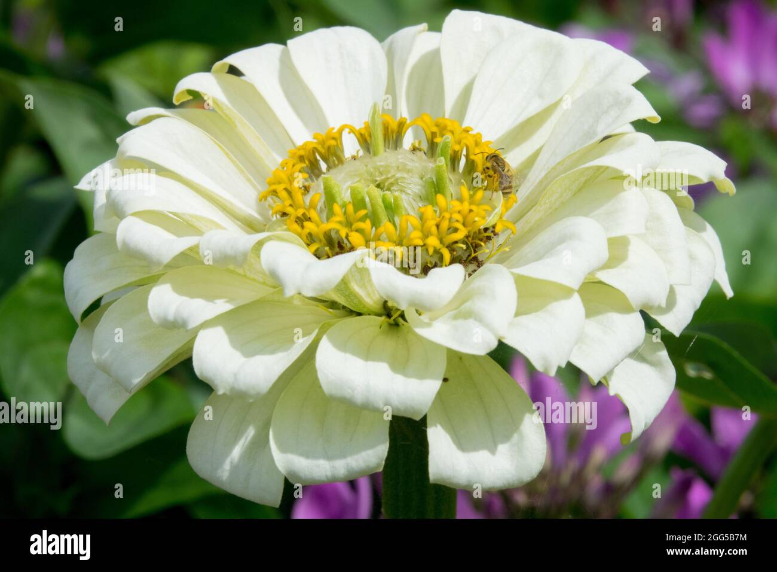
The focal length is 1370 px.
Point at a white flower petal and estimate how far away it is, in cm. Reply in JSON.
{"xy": [586, 80], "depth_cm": 20.8}
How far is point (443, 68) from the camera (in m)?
0.218
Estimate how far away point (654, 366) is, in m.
0.188
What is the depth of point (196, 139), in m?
0.210
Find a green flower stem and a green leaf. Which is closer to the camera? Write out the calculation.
Green flower stem: pixel (412, 475), depth ~ 19.3 cm
Green leaf: pixel (127, 420), depth ~ 24.6 cm
Depths: 19.3 < 24.6
Closer: green flower stem
